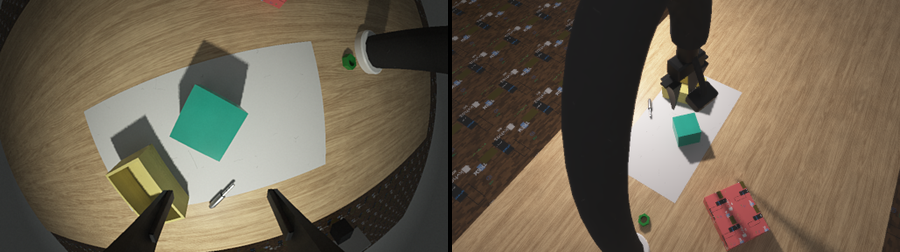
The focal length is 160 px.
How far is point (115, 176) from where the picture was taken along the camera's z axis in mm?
207

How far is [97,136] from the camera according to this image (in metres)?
0.227

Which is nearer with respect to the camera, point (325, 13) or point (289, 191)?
point (325, 13)

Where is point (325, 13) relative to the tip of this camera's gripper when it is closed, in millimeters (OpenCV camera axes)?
(178, -232, 114)

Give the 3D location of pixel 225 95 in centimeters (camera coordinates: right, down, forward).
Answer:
(0.2, -4.3, 22.2)

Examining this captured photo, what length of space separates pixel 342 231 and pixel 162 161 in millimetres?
2181

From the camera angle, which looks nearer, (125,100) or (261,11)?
(261,11)

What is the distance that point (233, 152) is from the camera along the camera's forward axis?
24.5 centimetres

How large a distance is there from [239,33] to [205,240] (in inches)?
16.16

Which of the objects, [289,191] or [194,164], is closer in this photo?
[194,164]

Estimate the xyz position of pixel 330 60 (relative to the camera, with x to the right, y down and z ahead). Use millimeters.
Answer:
(178, -111, 213)

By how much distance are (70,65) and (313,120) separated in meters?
0.456

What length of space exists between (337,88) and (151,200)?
1.300ft

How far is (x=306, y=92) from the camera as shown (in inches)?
8.91

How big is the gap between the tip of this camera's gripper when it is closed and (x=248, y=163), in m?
0.182

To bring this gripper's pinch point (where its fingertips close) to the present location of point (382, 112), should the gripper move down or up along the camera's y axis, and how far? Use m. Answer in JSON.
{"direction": "up", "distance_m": 0.067}

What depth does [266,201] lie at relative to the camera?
0.276m

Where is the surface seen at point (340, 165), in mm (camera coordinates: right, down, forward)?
(242, 83, 268)

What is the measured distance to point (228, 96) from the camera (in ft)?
0.731

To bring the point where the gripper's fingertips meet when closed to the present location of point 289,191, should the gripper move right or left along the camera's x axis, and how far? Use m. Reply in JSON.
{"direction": "right", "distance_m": 0.128}

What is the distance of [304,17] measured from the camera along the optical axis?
19.4cm

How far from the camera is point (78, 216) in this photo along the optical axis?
0.932 ft

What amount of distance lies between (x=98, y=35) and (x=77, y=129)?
179 millimetres

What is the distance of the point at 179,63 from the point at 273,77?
13.6cm

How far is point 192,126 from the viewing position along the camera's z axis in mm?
170
